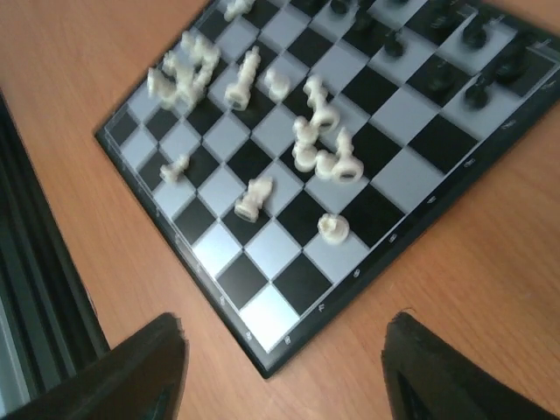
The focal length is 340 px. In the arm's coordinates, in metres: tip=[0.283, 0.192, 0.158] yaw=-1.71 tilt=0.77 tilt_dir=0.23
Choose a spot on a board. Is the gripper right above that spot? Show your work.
Board: at (269, 275)
Going straight down, the gripper lands at: (358, 313)
Error right in the picture: about -0.058 m
Error up in the picture: about 0.025 m
Picture right, in the arm's axes = (cos(yaw), sin(yaw)) = (cos(-1.71), sin(-1.71)) = (-0.139, -0.990)
Picture up, in the arm's axes = (-sin(yaw), cos(yaw)) = (0.990, -0.139)
Move = error right * picture right + error up * picture up = -0.058 * (-0.139, -0.990) + 0.025 * (0.990, -0.139) = (0.033, 0.054) m
Target = tip + move = (0.283, 0.192) + (0.033, 0.054) = (0.316, 0.246) m
Length of the move = sqrt(0.033^2 + 0.054^2) = 0.063 m
Lined up (within 0.02 m)? 0.063 >= 0.02, so no
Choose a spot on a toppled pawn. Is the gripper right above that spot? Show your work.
Toppled pawn: at (333, 227)
Going straight down, the gripper lands at: (358, 313)
Error right in the picture: about -0.008 m
Error up in the picture: about 0.052 m
Picture right, in the arm's axes = (cos(yaw), sin(yaw)) = (cos(-1.71), sin(-1.71)) = (-0.139, -0.990)
Picture up, in the arm's axes = (-sin(yaw), cos(yaw)) = (0.990, -0.139)
Move = error right * picture right + error up * picture up = -0.008 * (-0.139, -0.990) + 0.052 * (0.990, -0.139) = (0.053, 0.001) m
Target = tip + move = (0.283, 0.192) + (0.053, 0.001) = (0.336, 0.193) m
Length of the move = sqrt(0.053^2 + 0.001^2) = 0.053 m
Lined up (within 0.02 m)? 0.053 >= 0.02, so no
